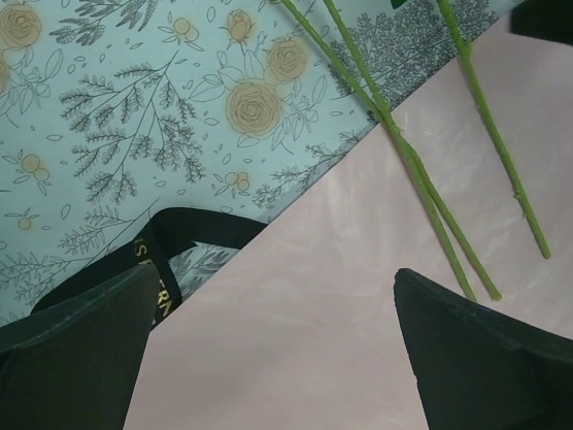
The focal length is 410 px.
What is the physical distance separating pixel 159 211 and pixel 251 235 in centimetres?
6.8

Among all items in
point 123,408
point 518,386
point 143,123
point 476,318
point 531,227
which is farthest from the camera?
point 531,227

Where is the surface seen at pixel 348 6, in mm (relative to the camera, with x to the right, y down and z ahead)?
(43, -145, 285)

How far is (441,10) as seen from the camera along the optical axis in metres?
0.282

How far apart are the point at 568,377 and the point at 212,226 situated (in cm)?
25.1

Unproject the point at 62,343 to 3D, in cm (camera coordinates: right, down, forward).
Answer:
(-4.7, 2.7, 8.3)

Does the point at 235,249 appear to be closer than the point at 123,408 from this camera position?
No

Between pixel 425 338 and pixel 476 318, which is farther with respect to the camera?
pixel 425 338

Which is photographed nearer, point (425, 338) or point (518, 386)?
point (518, 386)

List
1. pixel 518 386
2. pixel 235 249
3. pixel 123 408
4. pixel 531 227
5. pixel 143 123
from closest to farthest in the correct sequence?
pixel 518 386
pixel 123 408
pixel 143 123
pixel 235 249
pixel 531 227

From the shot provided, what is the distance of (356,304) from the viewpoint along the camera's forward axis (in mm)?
313

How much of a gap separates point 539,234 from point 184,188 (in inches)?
11.09

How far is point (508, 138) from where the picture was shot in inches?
12.24

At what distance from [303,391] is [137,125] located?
0.238 metres

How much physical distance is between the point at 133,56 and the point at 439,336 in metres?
0.258

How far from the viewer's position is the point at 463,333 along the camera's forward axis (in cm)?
9.4

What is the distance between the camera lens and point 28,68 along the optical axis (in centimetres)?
26.3

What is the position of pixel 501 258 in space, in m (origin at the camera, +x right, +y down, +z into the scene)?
(0.174, 0.035, 0.327)

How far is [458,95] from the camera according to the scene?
29.9 cm

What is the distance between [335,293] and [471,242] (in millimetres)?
116

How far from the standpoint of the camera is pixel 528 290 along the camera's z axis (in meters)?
0.336

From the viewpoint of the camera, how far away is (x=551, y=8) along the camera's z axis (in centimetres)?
18.8

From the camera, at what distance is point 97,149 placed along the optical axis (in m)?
0.276
